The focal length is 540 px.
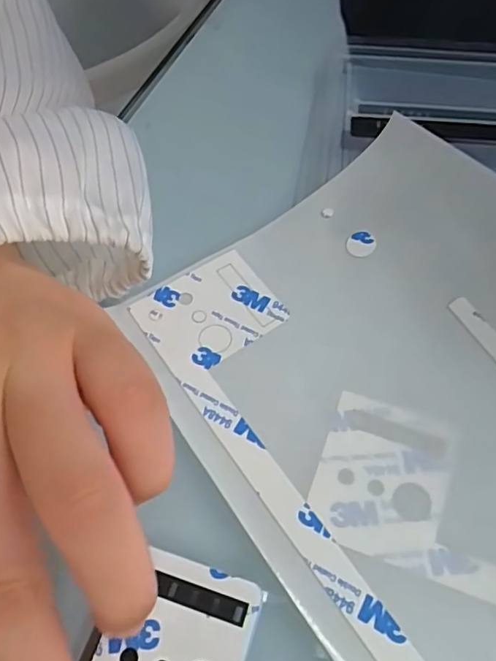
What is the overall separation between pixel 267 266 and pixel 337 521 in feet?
0.296

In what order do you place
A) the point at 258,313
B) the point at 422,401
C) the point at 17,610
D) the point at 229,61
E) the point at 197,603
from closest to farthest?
the point at 17,610 < the point at 197,603 < the point at 422,401 < the point at 258,313 < the point at 229,61

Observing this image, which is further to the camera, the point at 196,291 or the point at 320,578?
the point at 196,291

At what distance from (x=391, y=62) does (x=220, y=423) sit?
18.9 centimetres

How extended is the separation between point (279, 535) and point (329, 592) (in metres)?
0.019

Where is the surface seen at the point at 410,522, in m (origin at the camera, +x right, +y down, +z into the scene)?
(0.045, 0.053, 0.149)

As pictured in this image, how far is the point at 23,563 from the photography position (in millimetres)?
110

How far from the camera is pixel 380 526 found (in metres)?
0.148

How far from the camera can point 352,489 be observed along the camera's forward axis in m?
0.153

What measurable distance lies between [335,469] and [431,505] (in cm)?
2.8

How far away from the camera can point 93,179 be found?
6.47 inches

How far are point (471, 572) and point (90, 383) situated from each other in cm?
11.0

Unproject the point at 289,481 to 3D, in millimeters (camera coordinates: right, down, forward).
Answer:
(12, 43, 154)

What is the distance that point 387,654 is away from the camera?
0.435 feet

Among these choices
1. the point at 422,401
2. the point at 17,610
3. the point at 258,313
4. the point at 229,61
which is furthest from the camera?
the point at 229,61

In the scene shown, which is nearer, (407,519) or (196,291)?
(407,519)

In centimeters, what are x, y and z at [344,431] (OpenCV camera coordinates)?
(2.9, 3.0, 16.2)

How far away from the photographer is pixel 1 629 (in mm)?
109

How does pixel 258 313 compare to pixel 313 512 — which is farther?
pixel 258 313

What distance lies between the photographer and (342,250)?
193 millimetres

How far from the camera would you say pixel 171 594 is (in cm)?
14.0

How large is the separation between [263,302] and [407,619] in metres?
0.104

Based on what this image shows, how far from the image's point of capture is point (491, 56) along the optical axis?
25.2cm
